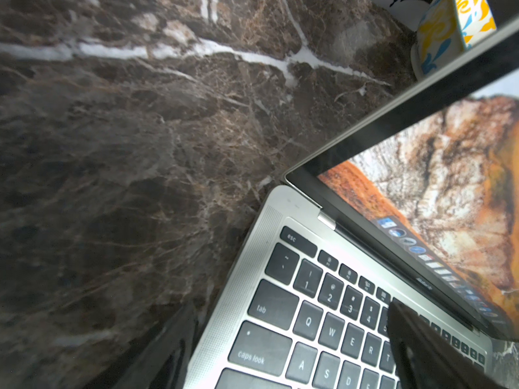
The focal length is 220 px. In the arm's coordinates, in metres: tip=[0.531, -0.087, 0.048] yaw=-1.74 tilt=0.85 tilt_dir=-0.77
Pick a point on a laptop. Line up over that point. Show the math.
Laptop: pixel (444, 211)
Spot straight below the gripper: (270, 301)
Gap right in the picture ≈ 0.067 m
Gap up in the picture ≈ 0.041 m
Picture right, in the arm's axes = (cos(yaw), sin(yaw)) = (cos(-1.74), sin(-1.74)) = (-0.168, -0.986)
Picture up, in the arm's axes = (-sin(yaw), cos(yaw)) = (0.986, -0.168)
Move = gap right · picture right + gap up · picture up = 0.067 · (-0.168, -0.986) + 0.041 · (0.986, -0.168) = (0.029, -0.073) m
Target = tip + move = (0.531, -0.087) + (0.029, -0.073) = (0.560, -0.160) m
Length of the move = √(0.029² + (-0.073)²) = 0.079 m
Lined up before the move (within 0.02 m)? 0.079 ≥ 0.02, so no
